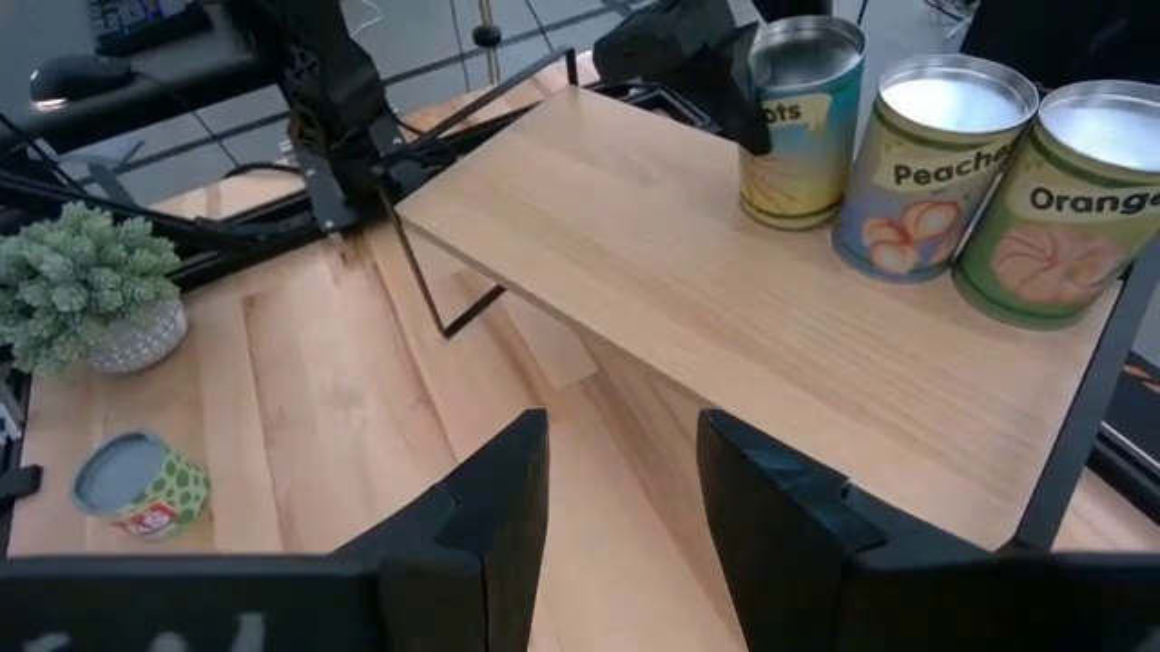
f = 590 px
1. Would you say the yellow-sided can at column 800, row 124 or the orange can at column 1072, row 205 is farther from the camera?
yellow-sided can
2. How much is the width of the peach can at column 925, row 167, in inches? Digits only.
2.5
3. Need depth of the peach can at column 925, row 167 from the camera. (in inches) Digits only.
10.7
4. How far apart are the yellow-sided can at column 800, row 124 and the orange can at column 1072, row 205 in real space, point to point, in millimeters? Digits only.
123
